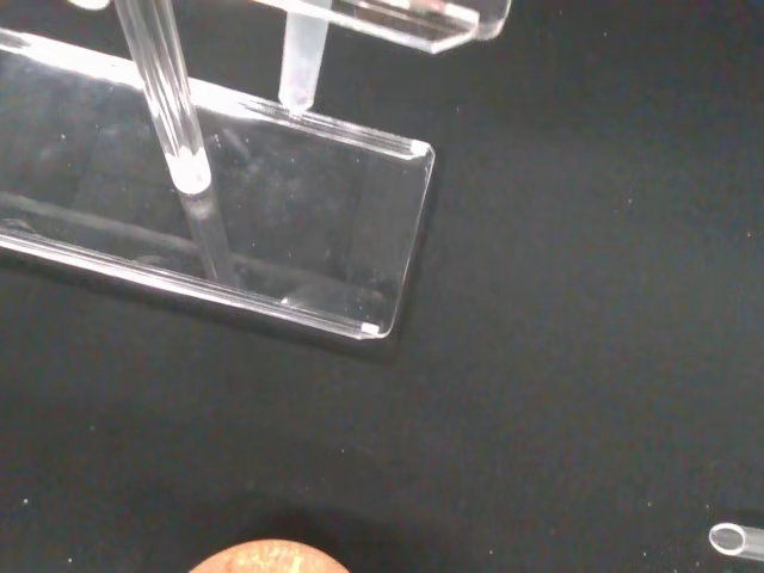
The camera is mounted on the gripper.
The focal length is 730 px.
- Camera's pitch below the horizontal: 69 degrees
